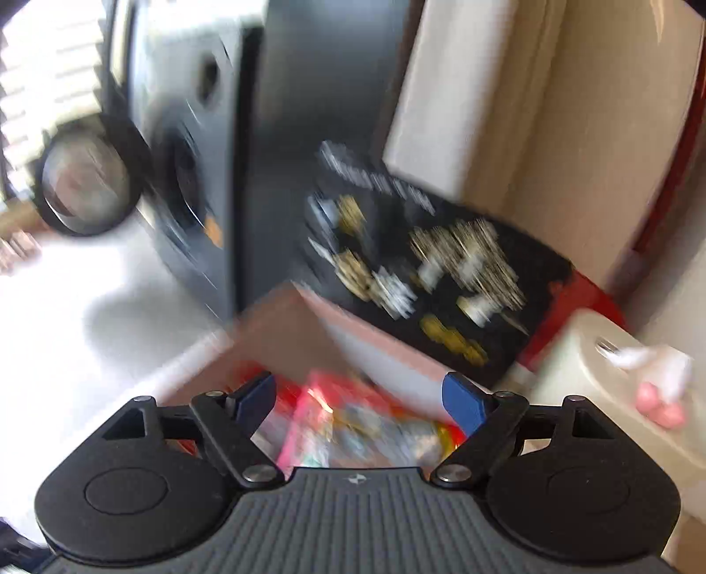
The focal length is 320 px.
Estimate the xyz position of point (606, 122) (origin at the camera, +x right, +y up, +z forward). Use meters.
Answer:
(0.457, 0.319, 0.405)

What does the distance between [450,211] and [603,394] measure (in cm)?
18.8

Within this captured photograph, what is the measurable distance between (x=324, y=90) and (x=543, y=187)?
1.429 feet

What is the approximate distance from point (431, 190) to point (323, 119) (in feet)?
0.908

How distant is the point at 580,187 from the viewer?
19.67 inches

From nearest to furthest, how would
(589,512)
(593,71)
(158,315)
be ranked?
(589,512), (593,71), (158,315)

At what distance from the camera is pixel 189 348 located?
901mm

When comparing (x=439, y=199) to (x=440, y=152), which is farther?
(x=440, y=152)

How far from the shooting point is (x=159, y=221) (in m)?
0.993

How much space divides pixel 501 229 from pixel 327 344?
0.544 feet

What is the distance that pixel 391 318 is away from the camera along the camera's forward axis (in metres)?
0.294

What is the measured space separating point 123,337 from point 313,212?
0.922 m

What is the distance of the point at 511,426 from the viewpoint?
0.242 feet

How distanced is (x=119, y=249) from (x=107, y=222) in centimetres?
31.6

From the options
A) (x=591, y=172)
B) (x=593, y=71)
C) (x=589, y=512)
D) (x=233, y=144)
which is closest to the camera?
(x=589, y=512)

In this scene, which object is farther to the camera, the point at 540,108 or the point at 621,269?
the point at 621,269

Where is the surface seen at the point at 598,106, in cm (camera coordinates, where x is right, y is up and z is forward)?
(43.7, 34.6, 39.7)

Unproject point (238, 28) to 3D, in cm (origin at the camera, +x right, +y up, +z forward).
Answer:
(-21.4, 49.1, 42.0)

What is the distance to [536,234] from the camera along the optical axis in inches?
23.23

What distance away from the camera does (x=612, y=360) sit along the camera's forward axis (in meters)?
0.218

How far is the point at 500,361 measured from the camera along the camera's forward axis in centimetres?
25.7

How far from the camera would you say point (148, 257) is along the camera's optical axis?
45.26 inches
